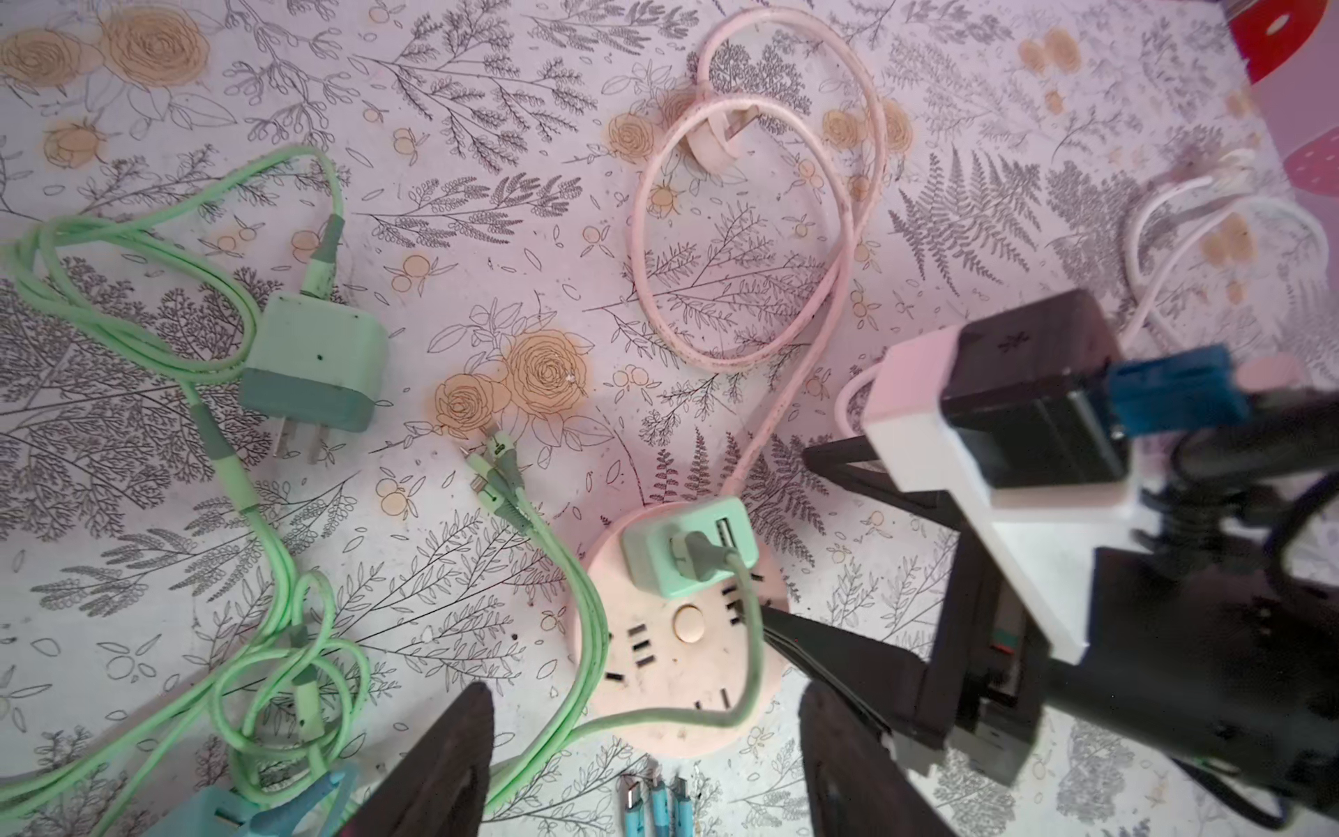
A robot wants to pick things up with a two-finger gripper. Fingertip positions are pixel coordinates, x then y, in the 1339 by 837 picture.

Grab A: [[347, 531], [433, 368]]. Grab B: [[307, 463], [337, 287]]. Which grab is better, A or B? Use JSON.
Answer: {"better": "B", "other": "misses"}

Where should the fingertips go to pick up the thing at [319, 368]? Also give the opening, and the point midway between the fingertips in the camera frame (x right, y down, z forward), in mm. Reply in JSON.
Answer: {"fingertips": [[246, 344], [409, 399]], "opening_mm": 66, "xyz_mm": [-139, -25, 203]}

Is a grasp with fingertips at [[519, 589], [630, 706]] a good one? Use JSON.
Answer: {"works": true}

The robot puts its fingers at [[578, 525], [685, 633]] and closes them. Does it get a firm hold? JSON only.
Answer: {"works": false, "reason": "slips"}

